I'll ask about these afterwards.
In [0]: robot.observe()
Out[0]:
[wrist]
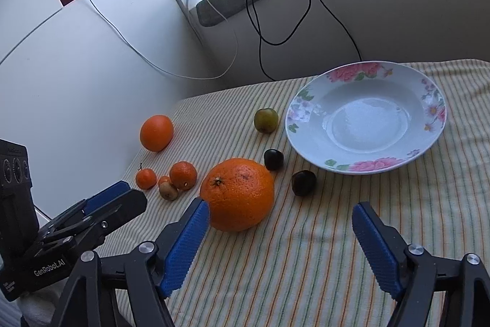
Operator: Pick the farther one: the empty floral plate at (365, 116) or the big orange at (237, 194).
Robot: the empty floral plate
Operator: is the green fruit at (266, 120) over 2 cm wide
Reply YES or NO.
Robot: YES
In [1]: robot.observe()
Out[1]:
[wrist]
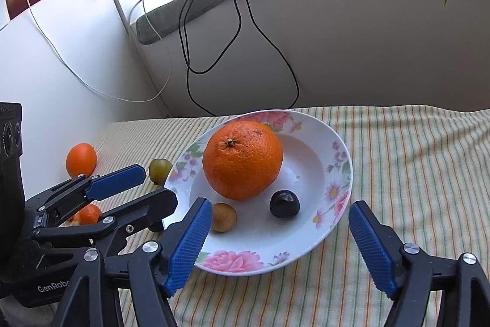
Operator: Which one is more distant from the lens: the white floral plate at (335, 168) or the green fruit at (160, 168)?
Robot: the green fruit
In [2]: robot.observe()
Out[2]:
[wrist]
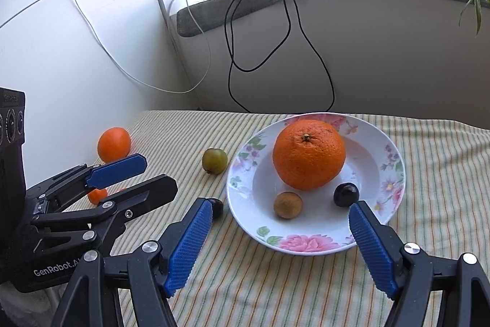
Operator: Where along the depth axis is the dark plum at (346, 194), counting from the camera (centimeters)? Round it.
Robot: around 19 cm
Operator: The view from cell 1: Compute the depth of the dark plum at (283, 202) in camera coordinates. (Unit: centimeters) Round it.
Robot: around 17 cm
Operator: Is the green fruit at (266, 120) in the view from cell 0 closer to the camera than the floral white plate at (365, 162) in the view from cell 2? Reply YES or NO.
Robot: NO
